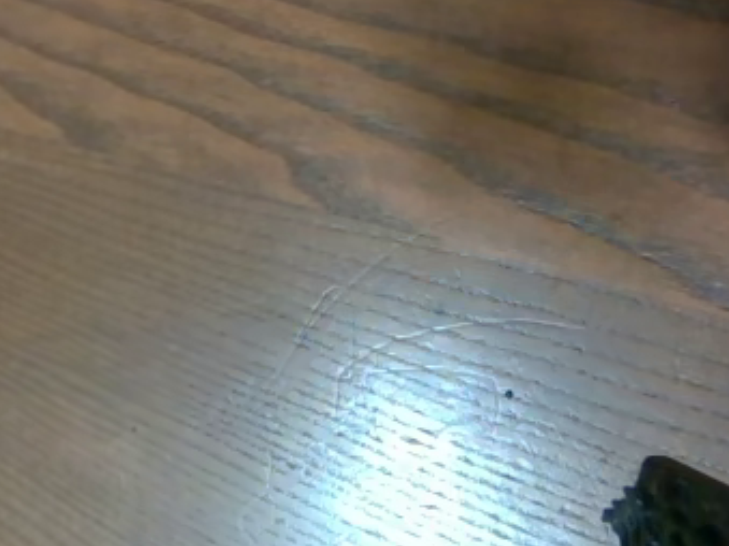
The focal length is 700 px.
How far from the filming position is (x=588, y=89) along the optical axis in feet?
0.518

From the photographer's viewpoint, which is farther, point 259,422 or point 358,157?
point 259,422

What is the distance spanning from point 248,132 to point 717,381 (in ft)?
0.407

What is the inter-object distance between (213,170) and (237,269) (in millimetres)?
28

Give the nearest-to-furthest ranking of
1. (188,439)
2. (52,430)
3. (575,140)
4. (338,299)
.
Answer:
(575,140), (338,299), (188,439), (52,430)

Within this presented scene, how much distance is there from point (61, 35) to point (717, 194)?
0.180 metres

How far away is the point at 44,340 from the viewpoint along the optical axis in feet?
0.736

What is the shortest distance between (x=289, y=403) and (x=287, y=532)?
0.129 ft

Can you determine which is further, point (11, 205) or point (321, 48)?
point (11, 205)

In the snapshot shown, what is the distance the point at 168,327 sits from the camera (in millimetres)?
205

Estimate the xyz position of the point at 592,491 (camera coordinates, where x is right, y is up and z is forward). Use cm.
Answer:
(5.1, -5.0, 16.9)

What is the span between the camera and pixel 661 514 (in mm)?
92

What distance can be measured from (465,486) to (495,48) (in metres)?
0.105

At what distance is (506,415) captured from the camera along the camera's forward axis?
0.568ft

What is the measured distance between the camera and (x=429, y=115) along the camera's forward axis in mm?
170

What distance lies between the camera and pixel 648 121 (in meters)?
0.155

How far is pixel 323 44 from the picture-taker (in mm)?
176

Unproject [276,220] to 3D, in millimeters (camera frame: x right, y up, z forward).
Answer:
(-24, 14, 188)

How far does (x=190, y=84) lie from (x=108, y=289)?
6.9cm

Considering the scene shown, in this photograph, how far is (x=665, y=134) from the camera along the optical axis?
15.4 centimetres

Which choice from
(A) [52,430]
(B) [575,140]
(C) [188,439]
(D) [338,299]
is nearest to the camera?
(B) [575,140]

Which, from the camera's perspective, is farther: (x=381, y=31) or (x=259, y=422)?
(x=259, y=422)

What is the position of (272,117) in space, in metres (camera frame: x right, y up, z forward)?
(-0.025, 0.041, 0.184)
